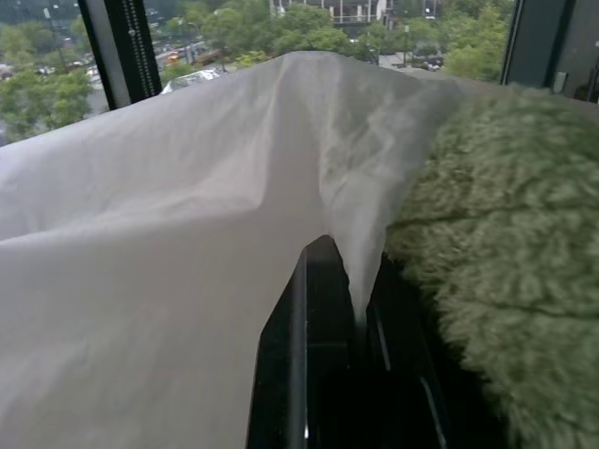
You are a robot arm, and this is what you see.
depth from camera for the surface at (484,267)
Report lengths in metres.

around 0.060 metres

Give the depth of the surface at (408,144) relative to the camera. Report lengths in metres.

around 0.077 metres

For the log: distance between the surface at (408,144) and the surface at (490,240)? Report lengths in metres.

around 0.026 metres

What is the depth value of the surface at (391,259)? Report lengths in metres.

around 0.072 metres

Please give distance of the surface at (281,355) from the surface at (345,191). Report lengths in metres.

around 0.034 metres

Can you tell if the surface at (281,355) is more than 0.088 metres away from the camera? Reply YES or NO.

NO

